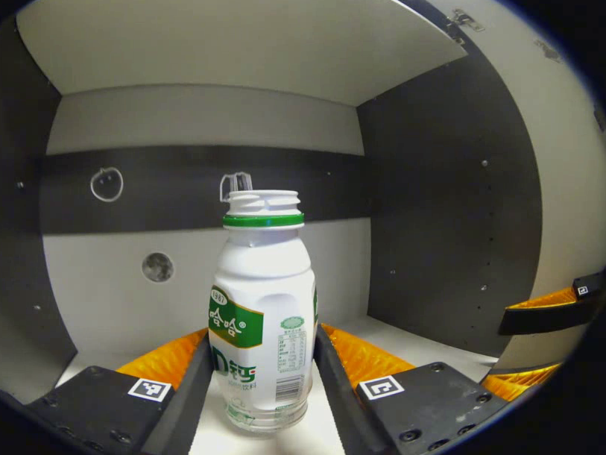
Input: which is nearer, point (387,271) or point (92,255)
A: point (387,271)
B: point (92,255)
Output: B
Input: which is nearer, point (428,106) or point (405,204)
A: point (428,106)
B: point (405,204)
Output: A
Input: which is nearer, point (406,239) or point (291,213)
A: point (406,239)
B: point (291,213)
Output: B
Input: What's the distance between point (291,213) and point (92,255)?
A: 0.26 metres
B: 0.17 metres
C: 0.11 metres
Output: A
